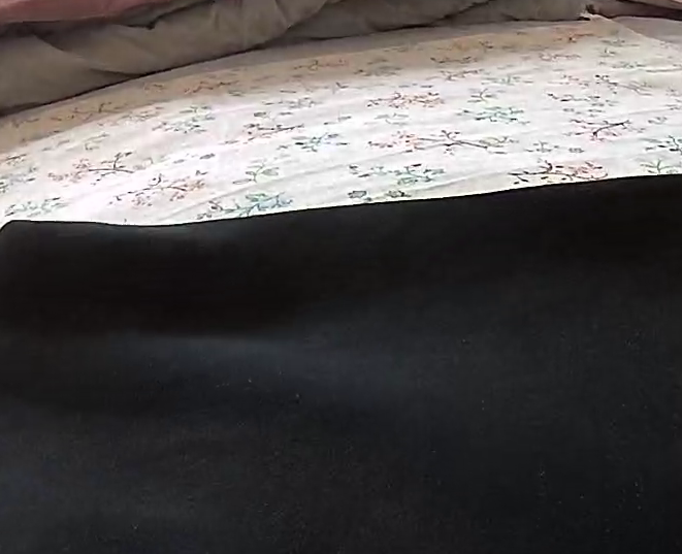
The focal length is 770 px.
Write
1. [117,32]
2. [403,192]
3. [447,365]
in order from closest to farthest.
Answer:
[447,365] → [403,192] → [117,32]

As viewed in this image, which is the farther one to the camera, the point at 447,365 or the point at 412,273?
the point at 412,273

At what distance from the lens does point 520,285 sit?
0.867 feet

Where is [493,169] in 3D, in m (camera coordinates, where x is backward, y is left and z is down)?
(-0.394, -0.077, -0.057)

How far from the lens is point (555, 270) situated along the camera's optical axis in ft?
0.884

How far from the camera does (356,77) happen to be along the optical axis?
66.1cm

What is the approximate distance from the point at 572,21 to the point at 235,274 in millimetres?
765

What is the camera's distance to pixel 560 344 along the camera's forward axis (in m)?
0.233

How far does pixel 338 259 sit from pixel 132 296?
74 mm

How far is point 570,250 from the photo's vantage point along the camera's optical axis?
0.275m

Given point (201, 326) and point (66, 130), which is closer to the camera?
point (201, 326)

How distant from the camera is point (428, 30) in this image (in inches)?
34.17

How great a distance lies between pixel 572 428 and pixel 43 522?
0.144 m

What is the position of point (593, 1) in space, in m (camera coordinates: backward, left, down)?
(-0.911, -0.304, -0.368)

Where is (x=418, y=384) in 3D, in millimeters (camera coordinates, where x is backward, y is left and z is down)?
(-222, -22, 31)

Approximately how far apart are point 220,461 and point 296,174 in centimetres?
23.7

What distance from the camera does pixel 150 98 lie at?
66.1cm

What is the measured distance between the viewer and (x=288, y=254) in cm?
27.6

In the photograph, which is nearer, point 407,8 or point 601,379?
point 601,379

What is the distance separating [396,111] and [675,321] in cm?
32.4

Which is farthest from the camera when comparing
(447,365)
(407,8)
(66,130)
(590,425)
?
(407,8)

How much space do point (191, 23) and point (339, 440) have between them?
0.667 m

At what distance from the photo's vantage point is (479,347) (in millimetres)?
236
